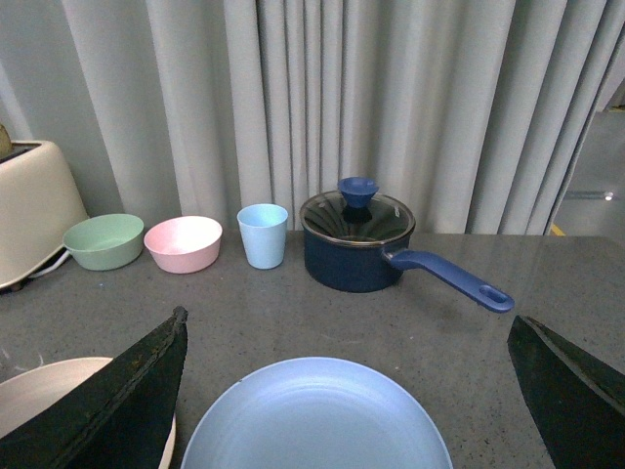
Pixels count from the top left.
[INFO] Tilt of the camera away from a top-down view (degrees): 60°
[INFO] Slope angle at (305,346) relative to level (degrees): 0°
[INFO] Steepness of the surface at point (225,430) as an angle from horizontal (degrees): 34°
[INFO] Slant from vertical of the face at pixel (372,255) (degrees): 4°
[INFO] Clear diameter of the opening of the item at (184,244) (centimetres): 11.0 cm
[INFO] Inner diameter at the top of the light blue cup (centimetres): 8.1 cm
